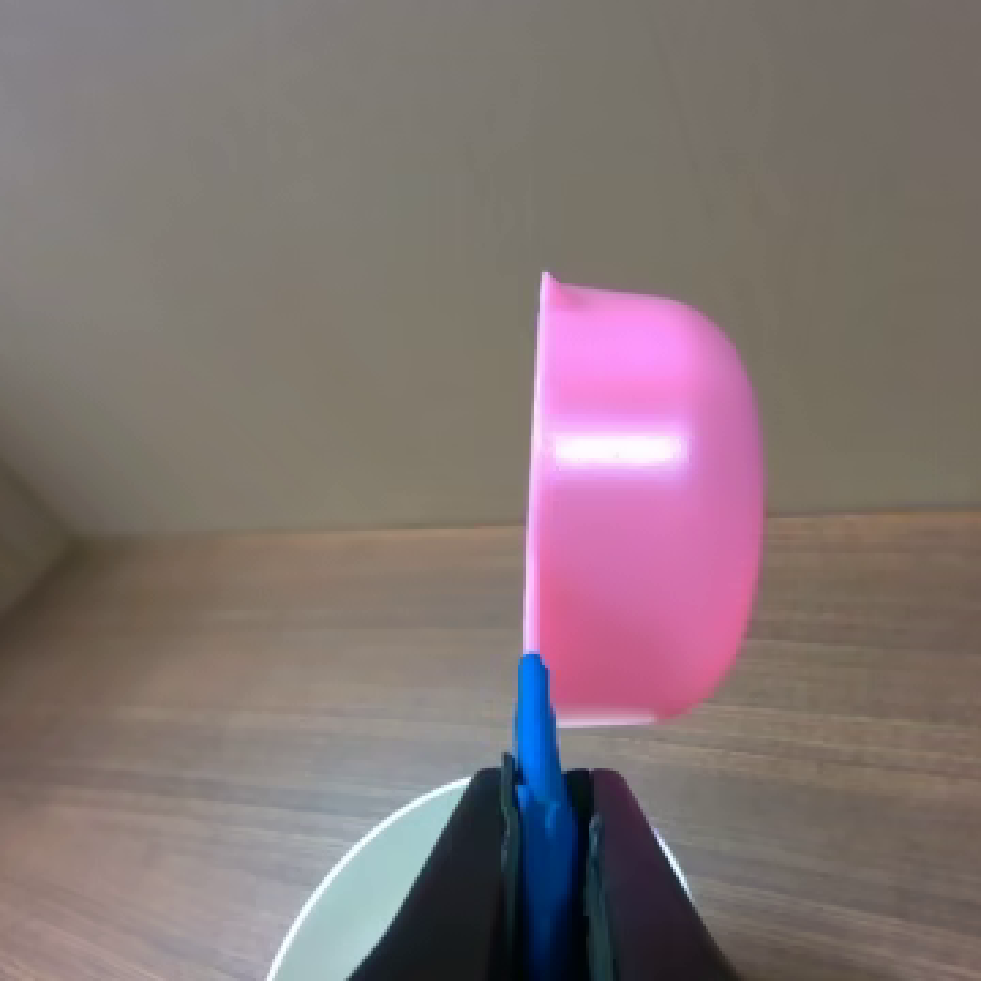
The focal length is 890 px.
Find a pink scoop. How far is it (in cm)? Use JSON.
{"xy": [644, 519], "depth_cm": 11.6}
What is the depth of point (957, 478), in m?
0.476
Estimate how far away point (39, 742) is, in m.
0.697
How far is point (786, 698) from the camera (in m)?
0.445
